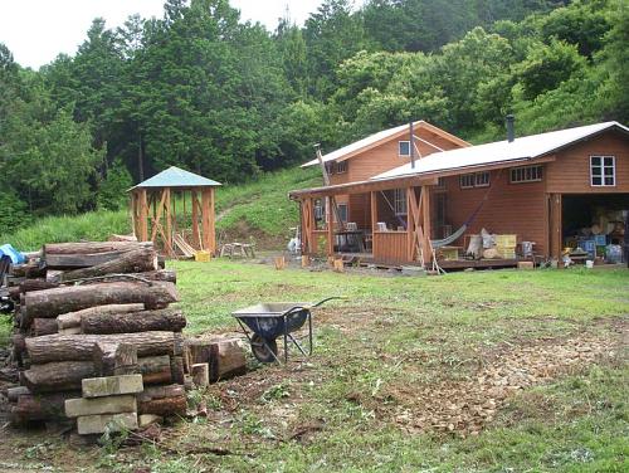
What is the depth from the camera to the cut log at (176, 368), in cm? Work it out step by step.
Opposite edges: (176, 355), (178, 384)
Actual span parallel to the image plane ≈ 26.6 cm
Span in pixels = √((178 − 176)² + (384 − 355)²) = 29 px
Focal length ≈ 730 px
Depth = focal length × actual span / span in pixels = 730 × 26.6 / 29 = 669.6 cm
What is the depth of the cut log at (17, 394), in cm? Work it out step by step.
Opposite edges: (6, 396), (29, 392)
Actual span parallel to the image plane ≈ 21.6 cm
Span in pixels = √((29 − 6)² + (396 − 392)²) = 23 px
Depth = focal length × actual span / span in pixels = 730 × 21.6 / 23 = 685.6 cm
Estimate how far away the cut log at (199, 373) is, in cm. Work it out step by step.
Opposite edges: (200, 363), (200, 387)
Actual span parallel to the image plane ≈ 25.3 cm
Span in pixels = 387 − 363 = 24 px
Depth = focal length × actual span / span in pixels = 730 × 25.3 / 24 = 769.5 cm
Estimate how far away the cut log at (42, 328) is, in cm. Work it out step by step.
Opposite edges: (30, 327), (57, 326)
Actual span parallel to the image plane ≈ 26.4 cm
Span in pixels = √((57 − 30)² + (327 − 326)²) = 27 px
Depth = focal length × actual span / span in pixels = 730 × 26.4 / 27 = 713.8 cm
